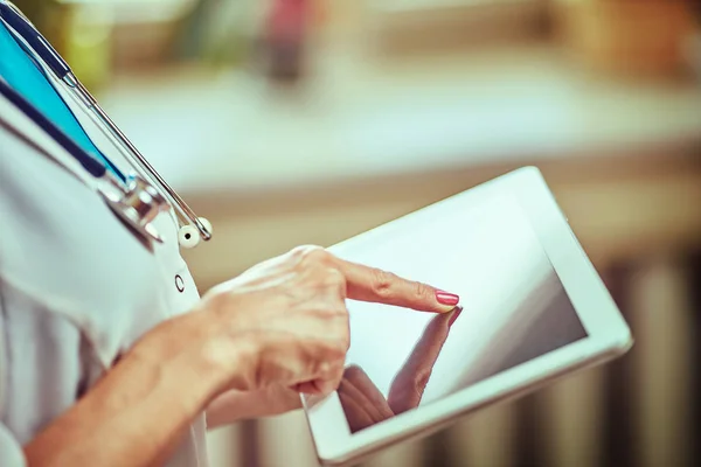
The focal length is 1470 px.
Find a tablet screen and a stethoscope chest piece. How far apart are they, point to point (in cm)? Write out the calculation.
Tablet screen: pixel (462, 335), depth ≈ 104.5 cm
Stethoscope chest piece: pixel (136, 204), depth ≈ 89.7 cm
Offset across the image ≈ 22.9 cm
Depth offset = 104.5 - 89.7 = 14.8 cm
Total distance = sqrt(offset across the image^2 + depth offset^2) = sqrt(22.9^2 + 14.8^2) = 27.3 cm
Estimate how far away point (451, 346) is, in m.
1.040
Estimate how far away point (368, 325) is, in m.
1.069
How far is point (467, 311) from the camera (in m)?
1.059
